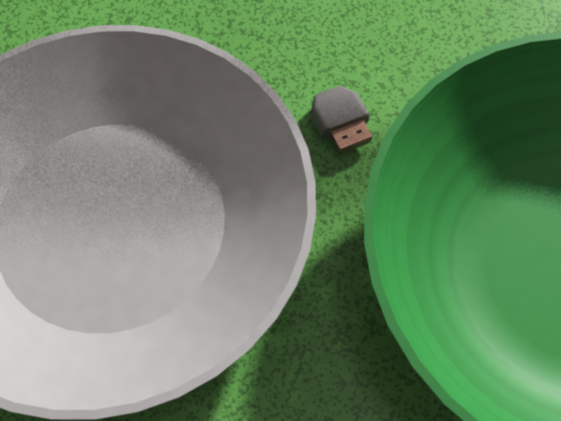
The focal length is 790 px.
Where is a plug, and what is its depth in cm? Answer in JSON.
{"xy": [341, 118], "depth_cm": 31.1}
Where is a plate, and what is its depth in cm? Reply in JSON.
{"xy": [140, 218], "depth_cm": 29.9}
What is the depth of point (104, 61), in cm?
31.5
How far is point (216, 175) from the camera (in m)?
0.306
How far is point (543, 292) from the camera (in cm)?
28.5
